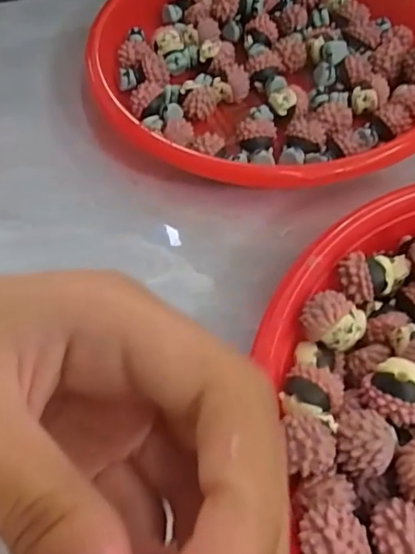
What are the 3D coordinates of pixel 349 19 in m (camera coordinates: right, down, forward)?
(0.082, -0.151, 0.307)

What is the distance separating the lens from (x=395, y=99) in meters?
0.27

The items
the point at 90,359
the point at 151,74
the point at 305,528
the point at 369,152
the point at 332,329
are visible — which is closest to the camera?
the point at 90,359

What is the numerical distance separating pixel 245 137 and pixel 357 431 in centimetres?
15.3

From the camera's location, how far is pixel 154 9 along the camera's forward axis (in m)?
0.32

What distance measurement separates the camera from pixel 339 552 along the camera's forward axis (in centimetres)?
14.0

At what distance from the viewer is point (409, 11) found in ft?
1.00

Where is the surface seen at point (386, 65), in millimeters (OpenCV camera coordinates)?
(96, -115, 286)

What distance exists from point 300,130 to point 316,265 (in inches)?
3.37

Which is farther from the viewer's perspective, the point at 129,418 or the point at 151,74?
the point at 151,74

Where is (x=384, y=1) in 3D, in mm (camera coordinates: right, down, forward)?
(103, -162, 311)

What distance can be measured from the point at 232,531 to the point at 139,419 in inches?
1.73

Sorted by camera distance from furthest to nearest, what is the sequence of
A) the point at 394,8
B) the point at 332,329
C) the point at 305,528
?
the point at 394,8
the point at 332,329
the point at 305,528

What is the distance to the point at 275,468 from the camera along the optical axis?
0.09 metres

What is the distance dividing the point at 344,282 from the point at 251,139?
0.302 ft

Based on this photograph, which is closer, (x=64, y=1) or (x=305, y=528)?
(x=305, y=528)

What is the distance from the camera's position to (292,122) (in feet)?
0.86

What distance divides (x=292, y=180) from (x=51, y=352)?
163 millimetres

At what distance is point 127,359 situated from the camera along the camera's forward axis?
3.97 inches

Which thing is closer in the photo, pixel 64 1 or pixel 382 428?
pixel 382 428

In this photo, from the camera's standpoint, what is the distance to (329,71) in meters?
0.29

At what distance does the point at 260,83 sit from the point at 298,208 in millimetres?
81

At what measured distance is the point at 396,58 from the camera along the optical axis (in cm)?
28.4
